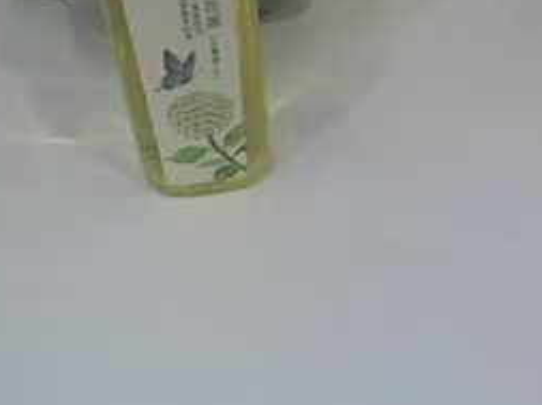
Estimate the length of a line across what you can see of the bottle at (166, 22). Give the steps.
Real size ≈ 5.9 cm
Endpoints: (109, 32), (255, 7)
Size in pixels = √((255 − 109)² + (32 − 7)²) = 148 px
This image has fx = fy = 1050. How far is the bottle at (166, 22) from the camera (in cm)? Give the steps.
Distance from the camera = focal length × real size / size in pixels = 1050 × 5.9 / 148 = 41.9 cm
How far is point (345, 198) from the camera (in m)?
0.49
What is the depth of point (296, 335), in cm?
44.1
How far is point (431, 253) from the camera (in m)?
0.47
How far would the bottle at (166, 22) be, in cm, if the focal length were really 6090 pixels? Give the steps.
Distance from the camera = focal length × real size / size in pixels = 6090 × 5.9 / 148 = 242.8 cm
